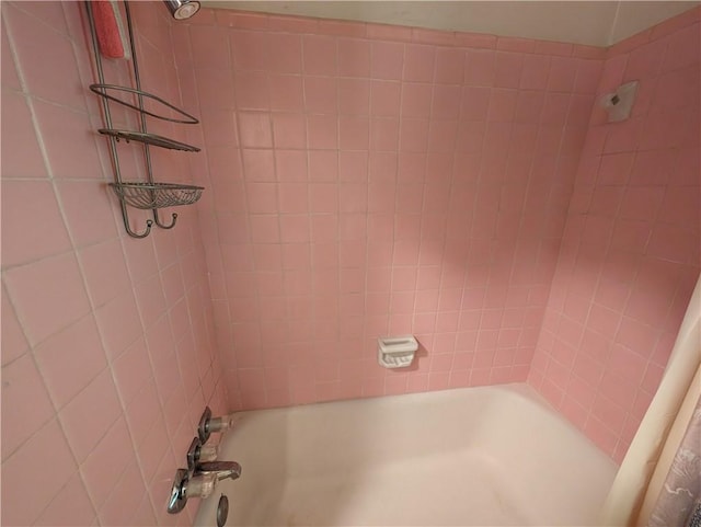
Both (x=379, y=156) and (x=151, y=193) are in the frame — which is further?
(x=379, y=156)

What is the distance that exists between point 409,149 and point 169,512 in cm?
116

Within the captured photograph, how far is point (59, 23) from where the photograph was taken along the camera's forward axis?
1.23 ft

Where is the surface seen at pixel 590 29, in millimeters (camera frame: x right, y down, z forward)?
(759, -740, 822)

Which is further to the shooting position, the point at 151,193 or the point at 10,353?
the point at 151,193

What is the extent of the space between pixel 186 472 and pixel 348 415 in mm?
620

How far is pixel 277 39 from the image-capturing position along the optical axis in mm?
741

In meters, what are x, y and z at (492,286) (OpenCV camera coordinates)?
(0.59, 0.10, 1.08)

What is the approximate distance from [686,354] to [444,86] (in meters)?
0.89

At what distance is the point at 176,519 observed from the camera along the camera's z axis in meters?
0.63

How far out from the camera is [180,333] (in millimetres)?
699

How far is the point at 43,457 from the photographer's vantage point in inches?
12.6

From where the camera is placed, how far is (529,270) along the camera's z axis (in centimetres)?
108

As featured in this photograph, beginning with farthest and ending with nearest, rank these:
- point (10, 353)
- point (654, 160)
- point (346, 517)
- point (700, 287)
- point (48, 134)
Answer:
point (346, 517) > point (654, 160) > point (700, 287) > point (48, 134) > point (10, 353)

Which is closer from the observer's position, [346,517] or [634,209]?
[634,209]

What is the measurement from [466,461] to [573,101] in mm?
1541

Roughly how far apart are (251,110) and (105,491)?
909mm

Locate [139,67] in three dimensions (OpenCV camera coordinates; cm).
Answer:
(-46, -43, 57)

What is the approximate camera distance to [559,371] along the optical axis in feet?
3.57

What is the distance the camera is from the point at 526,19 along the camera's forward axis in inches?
30.7

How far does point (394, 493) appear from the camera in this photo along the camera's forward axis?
3.62ft

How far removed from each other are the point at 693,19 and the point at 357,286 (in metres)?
1.18

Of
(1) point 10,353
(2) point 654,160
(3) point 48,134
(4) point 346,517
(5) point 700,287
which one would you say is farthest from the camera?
(4) point 346,517
